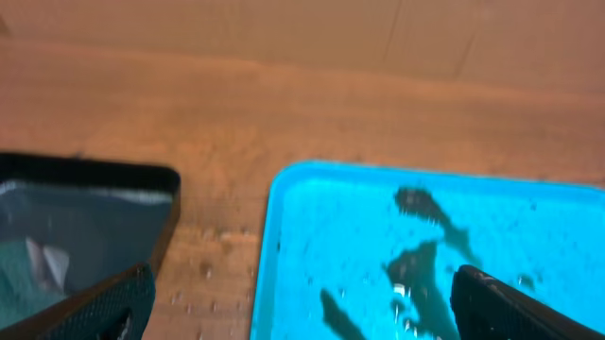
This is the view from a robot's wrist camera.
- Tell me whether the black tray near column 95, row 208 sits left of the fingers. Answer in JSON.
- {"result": true}
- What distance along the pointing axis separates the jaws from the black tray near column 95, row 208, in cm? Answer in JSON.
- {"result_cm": 16.6}
